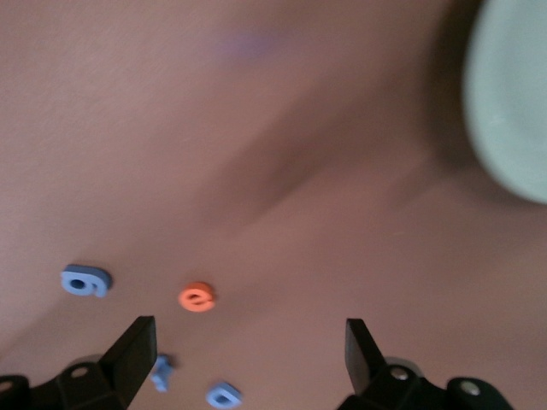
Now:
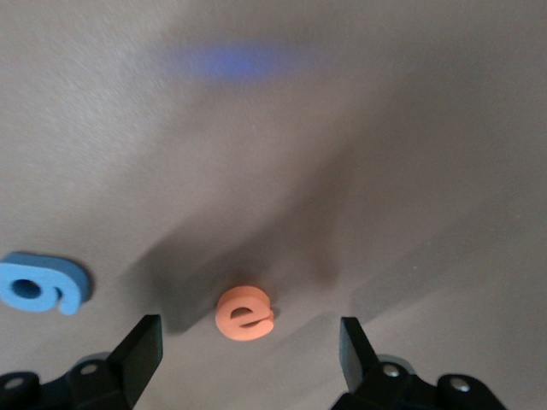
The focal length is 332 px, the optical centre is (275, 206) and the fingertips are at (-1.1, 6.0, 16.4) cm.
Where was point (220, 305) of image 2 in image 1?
[182, 292]
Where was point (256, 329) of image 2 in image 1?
[202, 305]
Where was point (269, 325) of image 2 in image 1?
[211, 303]
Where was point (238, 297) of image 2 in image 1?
[192, 289]
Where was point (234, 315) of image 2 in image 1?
[190, 298]
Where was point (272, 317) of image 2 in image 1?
[213, 299]
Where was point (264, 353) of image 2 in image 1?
[210, 318]
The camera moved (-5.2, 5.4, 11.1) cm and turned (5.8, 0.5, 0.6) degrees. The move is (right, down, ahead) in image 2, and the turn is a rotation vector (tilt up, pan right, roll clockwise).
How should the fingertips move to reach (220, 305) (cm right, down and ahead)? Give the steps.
In image 1: (182, 292)
Lens distortion: small
Without the rotation = (182, 292) rotated by (-5.8, -0.5, -0.6) degrees = (177, 330)
Disparity in x = 177 − 220 = -43 px
Pixels from centre = 177 − 275 = -98 px
Depth = (focal length × move right − pixels from centre × move ahead) / disparity = (332 × (-5.2) − (-98) × 11.1) / (-43) = (-1726.4 − (-1087.8)) / (-43) = -638.6 / (-43) = 14.9 cm
Right of the camera = (x − centre x) × depth / focal length = (220 − 275) × 14.9 / 332 = -2.5 cm
Down from the camera = (y − centre y) × depth / focal length = (305 − 206) × 14.9 / 332 = 4.4 cm
From the fingertips = (right, down, depth) − fingertips = (-2.5, 4.4, 14.9) − (-1.1, 6.0, 16.4) = (-1.4, -1.6, -1.5) cm
Between the fingers? maybe
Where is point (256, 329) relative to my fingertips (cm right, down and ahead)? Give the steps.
In image 1: (202, 305)
Lens distortion: small
Without the rotation = (202, 305) rotated by (-5.8, -0.5, -0.6) degrees = (197, 344)
Disparity in x = 197 − 256 = -59 px
Pixels from centre = 197 − 275 = -78 px
Depth = (focal length × move right − pixels from centre × move ahead) / disparity = (332 × (-5.2) − (-78) × 11.1) / (-59) = (-1726.4 − (-865.8)) / (-59) = -860.6 / (-59) = 14.6 cm
Right of the camera = (x − centre x) × depth / focal length = (256 − 275) × 14.6 / 332 = -0.8 cm
Down from the camera = (y − centre y) × depth / focal length = (329 − 206) × 14.6 / 332 = 5.4 cm
From the fingertips = (right, down, depth) − fingertips = (-0.8, 5.4, 14.6) − (-1.1, 6.0, 16.4) = (0.3, -0.6, -1.8) cm
Between the fingers? yes
